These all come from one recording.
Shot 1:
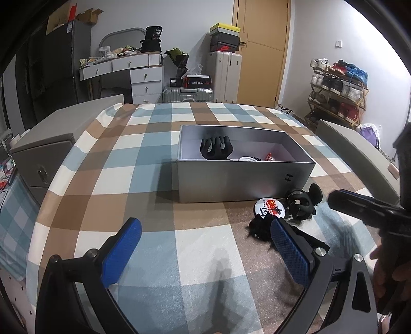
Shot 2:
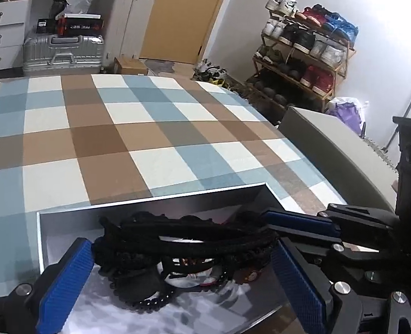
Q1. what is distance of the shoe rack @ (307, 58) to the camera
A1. Approx. 1.399 m

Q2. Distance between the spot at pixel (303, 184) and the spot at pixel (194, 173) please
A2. Approx. 0.198 m

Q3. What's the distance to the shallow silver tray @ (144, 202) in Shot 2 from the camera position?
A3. Approx. 0.142 m

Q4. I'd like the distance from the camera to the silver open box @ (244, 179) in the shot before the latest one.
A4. Approx. 0.182 m

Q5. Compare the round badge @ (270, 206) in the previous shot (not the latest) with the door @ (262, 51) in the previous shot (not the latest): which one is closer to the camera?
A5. The round badge

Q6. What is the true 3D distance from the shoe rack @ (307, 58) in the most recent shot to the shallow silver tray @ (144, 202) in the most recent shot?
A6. Approx. 1.669 m

